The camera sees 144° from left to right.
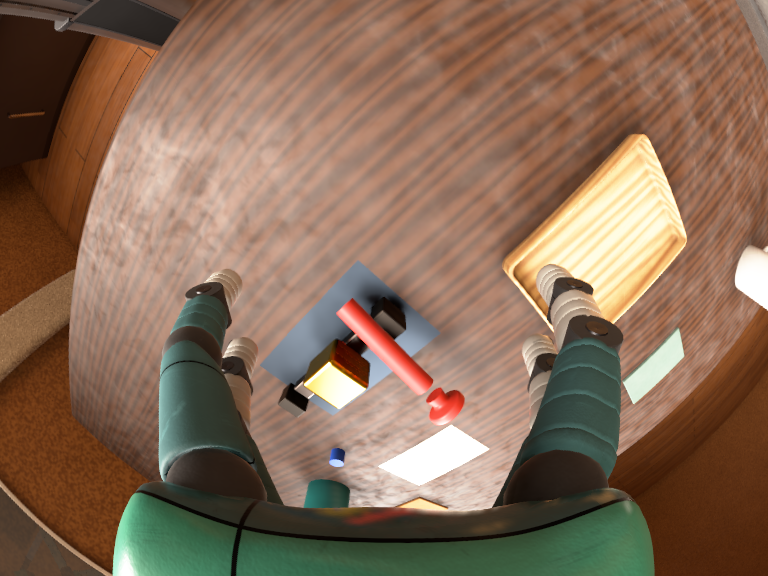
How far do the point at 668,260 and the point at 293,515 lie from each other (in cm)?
43.0

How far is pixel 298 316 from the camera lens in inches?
12.69

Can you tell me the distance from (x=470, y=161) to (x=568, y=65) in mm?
152

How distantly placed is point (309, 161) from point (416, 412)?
0.325 metres

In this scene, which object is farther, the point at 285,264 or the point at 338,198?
the point at 285,264

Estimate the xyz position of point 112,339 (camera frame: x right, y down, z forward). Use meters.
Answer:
(-0.442, 0.084, 0.355)

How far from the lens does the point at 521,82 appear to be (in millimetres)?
217

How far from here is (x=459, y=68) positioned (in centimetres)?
21.6

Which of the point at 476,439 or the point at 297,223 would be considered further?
the point at 476,439

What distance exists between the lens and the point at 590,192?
9.16 inches

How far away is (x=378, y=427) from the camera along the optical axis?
1.295ft

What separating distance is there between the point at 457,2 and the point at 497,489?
0.734m

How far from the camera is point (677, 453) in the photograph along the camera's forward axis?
6.363ft

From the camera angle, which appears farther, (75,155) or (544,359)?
(75,155)

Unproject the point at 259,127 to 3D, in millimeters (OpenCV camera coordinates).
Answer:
(-115, -149, 241)

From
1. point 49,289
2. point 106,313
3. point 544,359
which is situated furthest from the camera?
point 49,289

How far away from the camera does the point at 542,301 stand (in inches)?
11.97

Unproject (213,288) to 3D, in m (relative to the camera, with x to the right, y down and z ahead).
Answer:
(-0.065, 0.000, 0.105)

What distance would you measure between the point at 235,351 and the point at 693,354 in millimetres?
684

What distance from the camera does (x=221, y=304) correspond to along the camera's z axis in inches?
3.97

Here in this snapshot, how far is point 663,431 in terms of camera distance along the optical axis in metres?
1.684

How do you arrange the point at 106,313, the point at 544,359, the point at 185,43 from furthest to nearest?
the point at 106,313, the point at 185,43, the point at 544,359

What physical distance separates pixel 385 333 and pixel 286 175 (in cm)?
17.5
